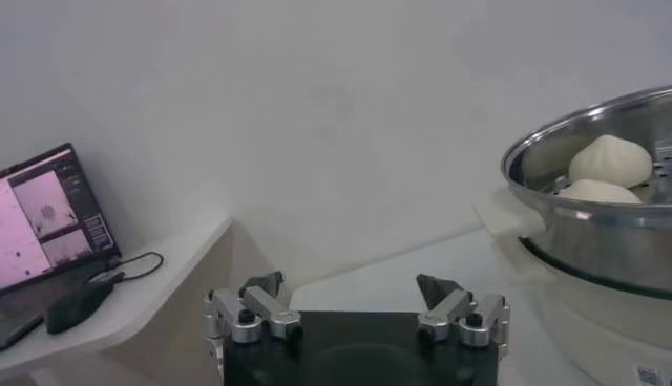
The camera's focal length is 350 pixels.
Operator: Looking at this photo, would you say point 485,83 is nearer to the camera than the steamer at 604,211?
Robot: no
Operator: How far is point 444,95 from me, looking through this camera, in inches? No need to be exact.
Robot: 25 inches
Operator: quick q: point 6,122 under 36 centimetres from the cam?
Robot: no
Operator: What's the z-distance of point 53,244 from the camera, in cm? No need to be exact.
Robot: 71 centimetres
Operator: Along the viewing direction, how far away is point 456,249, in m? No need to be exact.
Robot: 0.66 metres
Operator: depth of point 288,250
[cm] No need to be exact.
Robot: 74 centimetres
